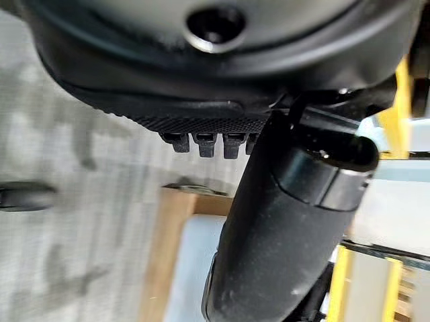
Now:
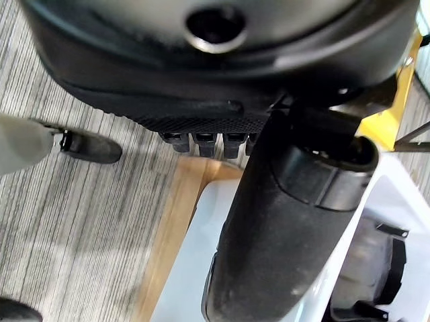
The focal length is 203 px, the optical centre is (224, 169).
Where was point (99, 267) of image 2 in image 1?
[108, 283]
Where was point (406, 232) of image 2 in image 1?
hidden
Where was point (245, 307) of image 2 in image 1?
on the gripper
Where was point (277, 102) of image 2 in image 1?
on the gripper
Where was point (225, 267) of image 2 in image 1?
on the gripper
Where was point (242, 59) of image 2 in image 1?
on the gripper
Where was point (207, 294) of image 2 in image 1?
on the gripper
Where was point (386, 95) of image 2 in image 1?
on the gripper
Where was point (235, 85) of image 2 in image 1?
on the gripper
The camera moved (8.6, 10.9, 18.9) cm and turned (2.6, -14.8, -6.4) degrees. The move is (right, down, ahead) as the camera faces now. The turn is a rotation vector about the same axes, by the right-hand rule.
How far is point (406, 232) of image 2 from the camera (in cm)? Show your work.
In image 1: hidden, so can't triangulate
Estimated depth ≈ 31.8 cm
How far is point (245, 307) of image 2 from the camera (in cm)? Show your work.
In image 1: it moves with the camera, so can't triangulate
Estimated depth ≈ 6.7 cm
